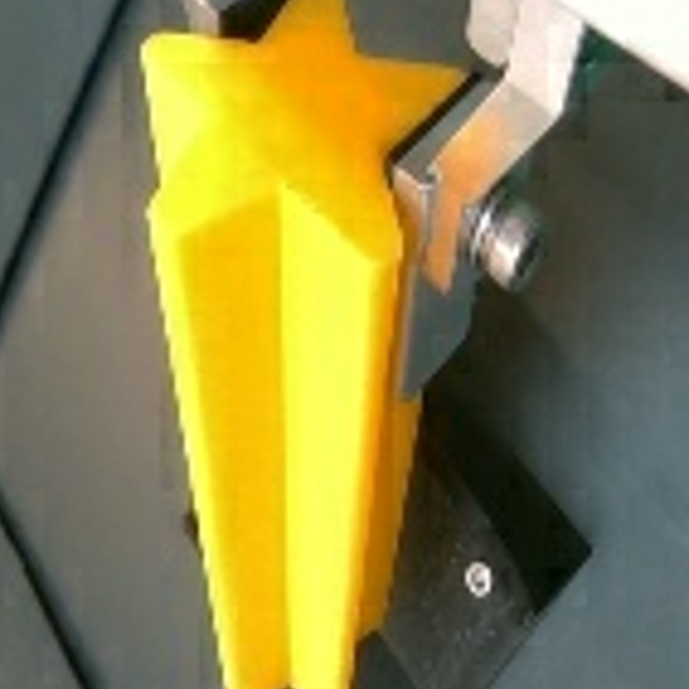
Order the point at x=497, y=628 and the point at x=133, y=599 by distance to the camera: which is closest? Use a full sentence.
Comparing the point at x=497, y=628 with the point at x=133, y=599, the nearer to the camera is the point at x=497, y=628.
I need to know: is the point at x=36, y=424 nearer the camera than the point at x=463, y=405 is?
No
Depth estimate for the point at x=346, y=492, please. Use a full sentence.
The distance between the lens and the point at x=346, y=492 is 14.4 centimeters.
